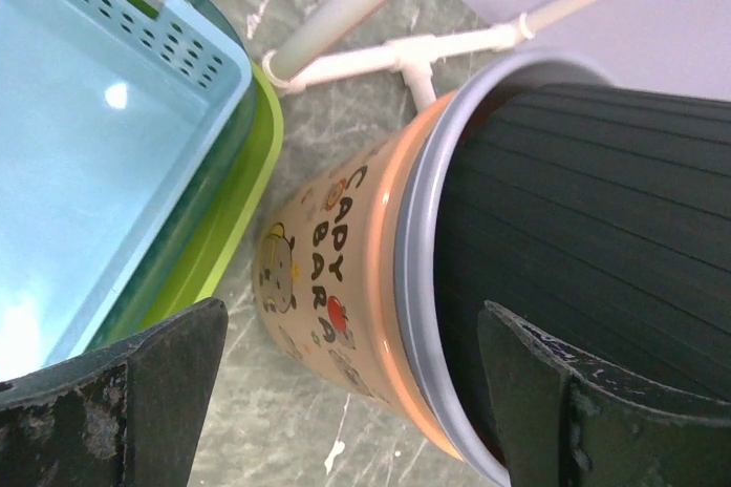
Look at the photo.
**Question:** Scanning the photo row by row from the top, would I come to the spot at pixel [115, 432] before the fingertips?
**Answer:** no

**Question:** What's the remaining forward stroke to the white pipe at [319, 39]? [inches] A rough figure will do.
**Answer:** 10 inches

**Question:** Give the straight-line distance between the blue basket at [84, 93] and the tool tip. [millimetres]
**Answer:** 290 millimetres

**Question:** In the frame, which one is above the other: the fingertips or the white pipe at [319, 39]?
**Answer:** the white pipe at [319, 39]

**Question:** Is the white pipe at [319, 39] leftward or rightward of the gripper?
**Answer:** left

